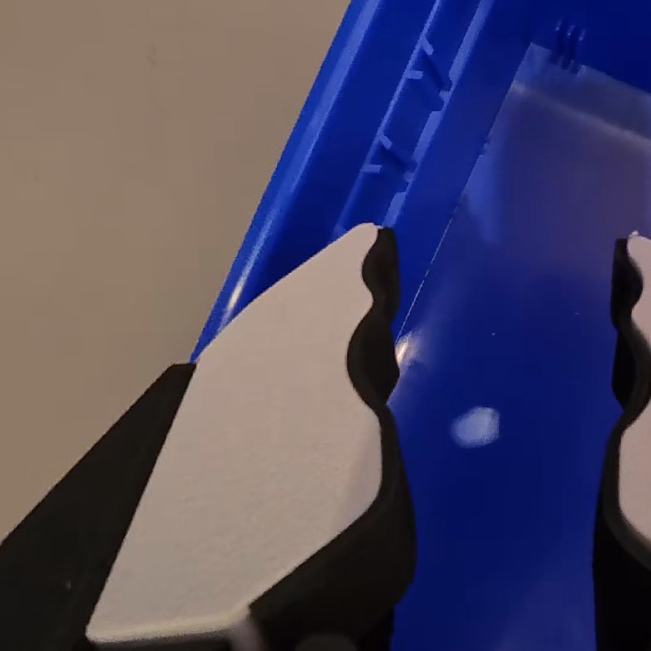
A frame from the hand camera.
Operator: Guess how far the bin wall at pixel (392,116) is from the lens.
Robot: The camera is separated from the bin wall at pixel (392,116) by 15.1 centimetres.
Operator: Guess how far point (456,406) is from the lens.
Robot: The camera is separated from point (456,406) by 22.3 centimetres.
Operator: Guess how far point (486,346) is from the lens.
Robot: The camera is separated from point (486,346) by 21.8 centimetres.
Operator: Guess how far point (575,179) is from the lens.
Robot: The camera is separated from point (575,179) by 20.6 centimetres.
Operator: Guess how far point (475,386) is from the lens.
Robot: The camera is separated from point (475,386) by 22.0 centimetres.
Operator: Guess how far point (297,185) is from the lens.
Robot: The camera is separated from point (297,185) by 13.4 centimetres.
